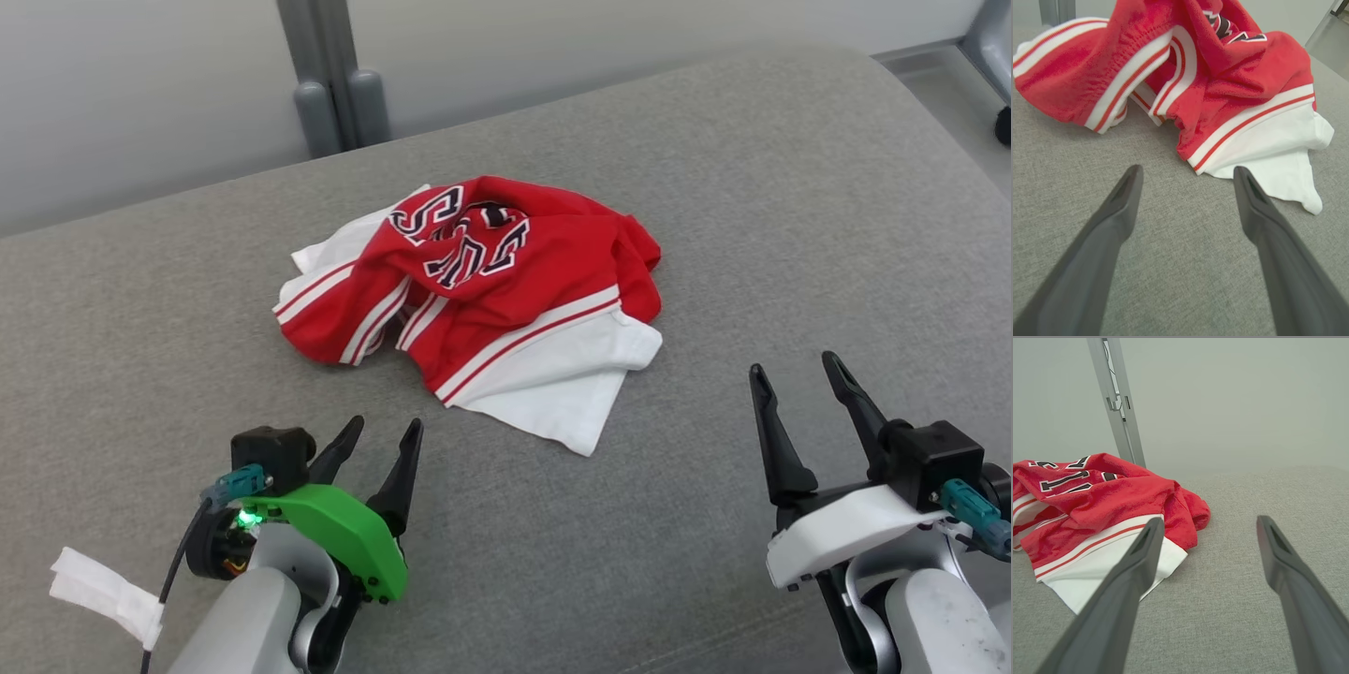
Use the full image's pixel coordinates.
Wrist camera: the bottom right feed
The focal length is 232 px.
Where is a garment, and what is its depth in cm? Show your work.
Location: (1099, 496)
Edges: (1036, 581), (1133, 464)
Apparent size = sqrt((1133 - 1036)^2 + (581 - 464)^2) = 152 px
Real size: about 18.1 cm
Depth = focal length * real size / apparent size = 232 * 18.1 / 152 = 27.6 cm
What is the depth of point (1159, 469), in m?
0.78
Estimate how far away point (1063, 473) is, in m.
0.28
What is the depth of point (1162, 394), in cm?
66.2
